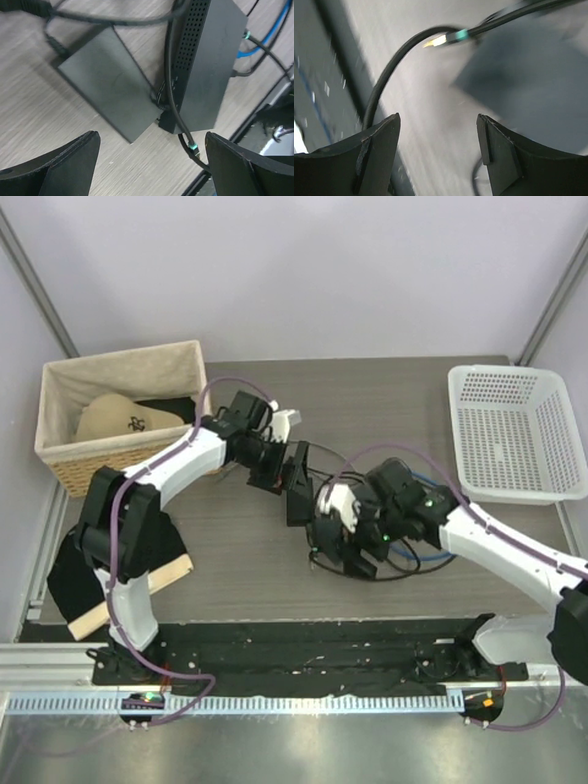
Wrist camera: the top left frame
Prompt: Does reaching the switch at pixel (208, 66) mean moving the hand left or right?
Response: right

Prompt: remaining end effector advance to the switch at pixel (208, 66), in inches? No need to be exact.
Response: 4

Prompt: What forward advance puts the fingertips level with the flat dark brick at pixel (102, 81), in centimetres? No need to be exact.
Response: 4

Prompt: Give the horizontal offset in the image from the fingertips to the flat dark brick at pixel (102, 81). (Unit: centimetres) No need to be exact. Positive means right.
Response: -4

